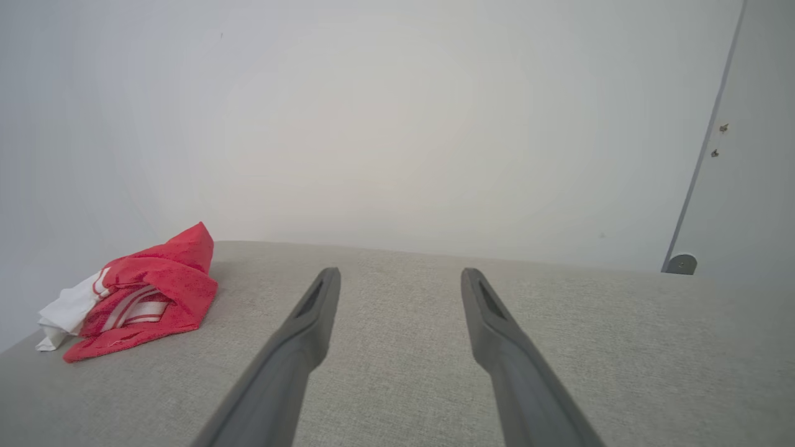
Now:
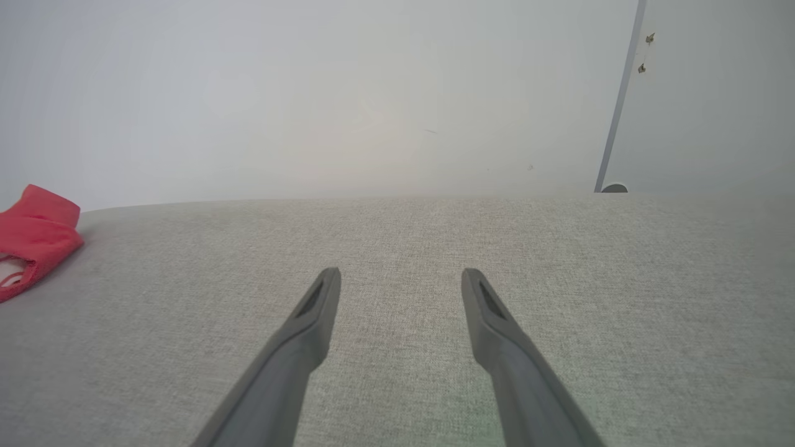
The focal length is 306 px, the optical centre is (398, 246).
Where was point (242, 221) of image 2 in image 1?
[360, 272]
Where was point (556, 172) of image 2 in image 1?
[627, 241]
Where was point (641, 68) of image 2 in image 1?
[714, 153]
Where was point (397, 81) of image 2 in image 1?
[483, 155]
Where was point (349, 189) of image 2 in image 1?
[427, 238]
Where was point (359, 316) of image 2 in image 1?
[481, 372]
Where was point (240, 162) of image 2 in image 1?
[336, 209]
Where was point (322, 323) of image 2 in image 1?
on the gripper
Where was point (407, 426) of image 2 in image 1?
out of view
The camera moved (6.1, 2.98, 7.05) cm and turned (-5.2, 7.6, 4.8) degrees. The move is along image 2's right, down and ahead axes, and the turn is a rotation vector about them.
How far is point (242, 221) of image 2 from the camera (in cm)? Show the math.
Same point in image 1: (360, 272)
Lens distortion: small
Without the rotation = (360, 272) rotated by (5.2, -7.6, -4.8) degrees = (319, 249)
Disparity in x = 319 - 242 = 77 px
Pixels from centre = 319 - 398 = -79 px
Depth = (focal length × move right - pixels from centre × move ahead) / disparity = (306 × 6.1 - (-79) × 7.05) / 77 = (1866.6 - (-556.95)) / 77 = 2423.55 / 77 = 31.5 cm
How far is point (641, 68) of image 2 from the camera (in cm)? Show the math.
Same point in image 1: (714, 153)
Lens distortion: too large to triangulate
Depth by eye ≈ 41.9 cm
